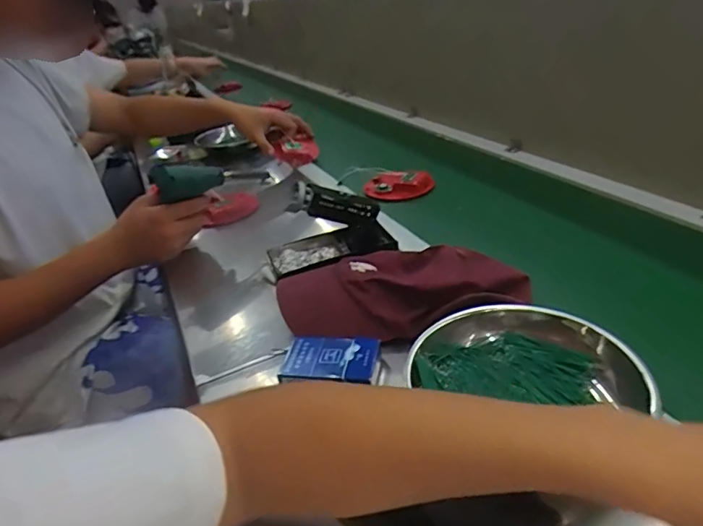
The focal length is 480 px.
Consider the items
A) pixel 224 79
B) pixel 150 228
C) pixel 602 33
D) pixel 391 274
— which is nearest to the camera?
pixel 391 274

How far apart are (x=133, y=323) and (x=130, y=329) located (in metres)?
0.038

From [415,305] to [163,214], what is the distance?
41.1cm

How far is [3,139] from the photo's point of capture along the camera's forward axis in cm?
72.1

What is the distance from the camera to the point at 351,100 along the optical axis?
163.9 cm

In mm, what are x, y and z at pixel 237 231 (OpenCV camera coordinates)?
(-276, -76, 1172)

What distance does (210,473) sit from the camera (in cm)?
25.2

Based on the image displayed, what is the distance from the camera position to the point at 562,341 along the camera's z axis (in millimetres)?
417

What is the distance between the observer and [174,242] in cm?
73.2

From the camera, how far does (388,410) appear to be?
278 millimetres

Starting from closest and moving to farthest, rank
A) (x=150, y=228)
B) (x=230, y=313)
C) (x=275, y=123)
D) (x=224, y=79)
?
1. (x=150, y=228)
2. (x=230, y=313)
3. (x=275, y=123)
4. (x=224, y=79)

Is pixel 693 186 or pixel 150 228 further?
pixel 693 186

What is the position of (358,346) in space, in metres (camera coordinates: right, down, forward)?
(0.007, 0.081, 0.466)

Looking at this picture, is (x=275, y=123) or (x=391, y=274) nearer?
(x=391, y=274)

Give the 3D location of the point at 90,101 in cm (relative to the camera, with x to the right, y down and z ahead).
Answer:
(-54.9, -34.0, 101.5)

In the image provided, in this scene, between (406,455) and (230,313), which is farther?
(230,313)

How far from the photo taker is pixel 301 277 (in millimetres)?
565

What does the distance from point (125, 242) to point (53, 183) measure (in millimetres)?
315

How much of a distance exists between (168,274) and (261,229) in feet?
1.153

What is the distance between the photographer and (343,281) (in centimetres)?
52.6

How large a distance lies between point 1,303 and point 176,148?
2.120 feet

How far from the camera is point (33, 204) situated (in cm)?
87.2

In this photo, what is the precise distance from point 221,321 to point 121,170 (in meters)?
1.197
